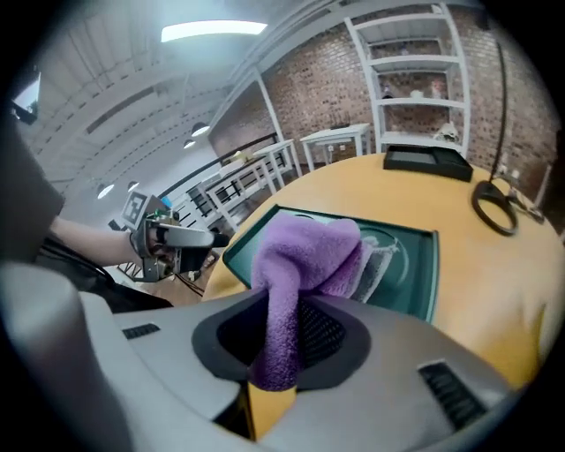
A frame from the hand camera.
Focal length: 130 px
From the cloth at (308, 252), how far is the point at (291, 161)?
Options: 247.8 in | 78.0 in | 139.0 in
139.0 in
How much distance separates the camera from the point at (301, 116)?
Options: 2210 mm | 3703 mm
2210 mm
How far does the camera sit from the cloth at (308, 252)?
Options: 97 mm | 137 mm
97 mm
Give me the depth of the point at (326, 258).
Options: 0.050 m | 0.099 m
0.099 m
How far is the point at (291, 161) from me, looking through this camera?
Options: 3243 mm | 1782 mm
3243 mm
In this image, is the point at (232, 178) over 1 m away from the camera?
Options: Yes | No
Yes
